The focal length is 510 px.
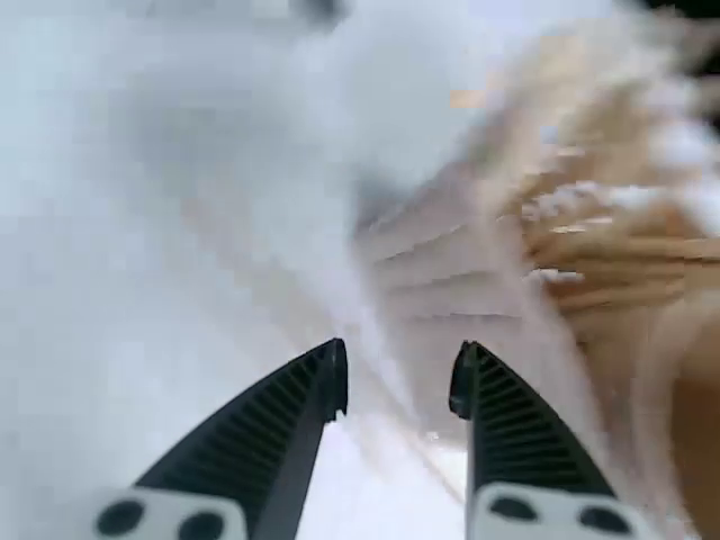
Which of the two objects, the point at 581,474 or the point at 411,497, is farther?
the point at 411,497

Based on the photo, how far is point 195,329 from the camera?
26.1 centimetres

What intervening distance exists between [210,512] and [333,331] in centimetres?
20.6

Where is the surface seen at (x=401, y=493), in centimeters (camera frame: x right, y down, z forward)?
(1.7, 12.5, 28.4)

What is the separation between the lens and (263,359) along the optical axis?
0.882ft

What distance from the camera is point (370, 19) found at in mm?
312

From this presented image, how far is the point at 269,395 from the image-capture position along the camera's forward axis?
4.32 inches

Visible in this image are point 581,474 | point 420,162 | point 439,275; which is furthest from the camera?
point 420,162

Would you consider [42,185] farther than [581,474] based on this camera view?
Yes

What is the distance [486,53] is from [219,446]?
1.025 ft

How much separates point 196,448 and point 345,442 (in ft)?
0.65

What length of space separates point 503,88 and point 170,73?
0.666 feet

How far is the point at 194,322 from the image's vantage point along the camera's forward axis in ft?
0.86

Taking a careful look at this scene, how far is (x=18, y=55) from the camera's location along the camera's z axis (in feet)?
0.83

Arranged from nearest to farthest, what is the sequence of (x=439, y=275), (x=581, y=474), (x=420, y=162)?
1. (x=581, y=474)
2. (x=439, y=275)
3. (x=420, y=162)

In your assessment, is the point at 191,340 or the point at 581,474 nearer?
the point at 581,474

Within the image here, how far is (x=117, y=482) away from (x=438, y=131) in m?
0.26

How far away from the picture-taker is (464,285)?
0.683 ft

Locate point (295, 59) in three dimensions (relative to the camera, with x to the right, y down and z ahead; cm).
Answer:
(-4.4, -12.2, 29.5)

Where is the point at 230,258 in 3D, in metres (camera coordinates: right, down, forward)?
(-0.075, -0.006, 0.270)

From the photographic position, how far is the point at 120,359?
250mm

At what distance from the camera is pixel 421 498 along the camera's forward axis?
0.942ft

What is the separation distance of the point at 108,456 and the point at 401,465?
0.15 metres
